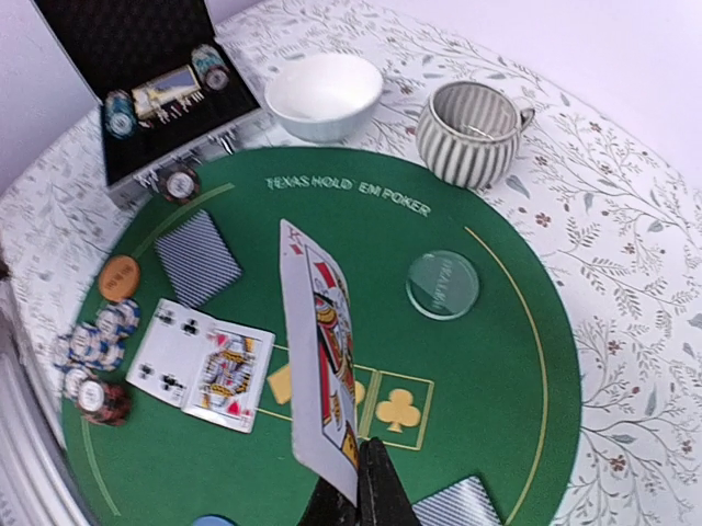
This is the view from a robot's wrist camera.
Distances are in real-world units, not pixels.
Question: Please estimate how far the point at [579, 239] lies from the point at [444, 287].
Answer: About 0.159 meters

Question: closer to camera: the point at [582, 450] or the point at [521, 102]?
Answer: The point at [582, 450]

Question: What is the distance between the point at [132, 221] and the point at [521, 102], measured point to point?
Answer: About 0.485 meters

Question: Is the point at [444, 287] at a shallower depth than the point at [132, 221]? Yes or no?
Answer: Yes

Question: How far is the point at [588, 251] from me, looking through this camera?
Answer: About 0.320 meters

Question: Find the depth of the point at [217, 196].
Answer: About 0.361 meters

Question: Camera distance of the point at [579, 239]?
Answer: About 0.327 meters

